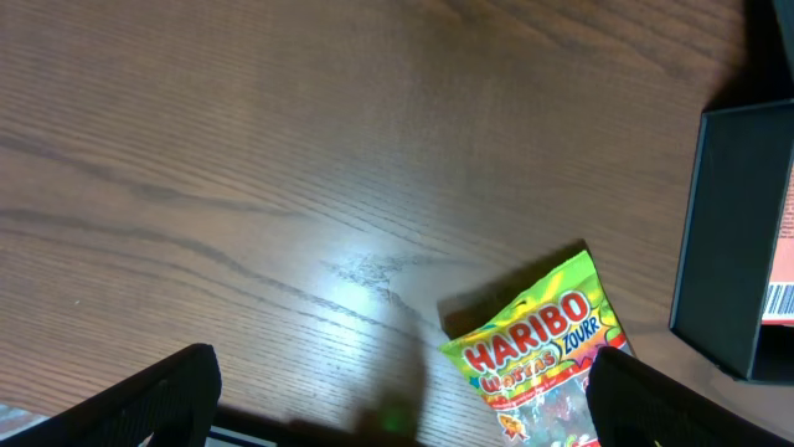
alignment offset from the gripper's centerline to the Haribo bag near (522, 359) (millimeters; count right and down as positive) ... (+100, +169)
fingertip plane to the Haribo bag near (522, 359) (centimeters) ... 17.3
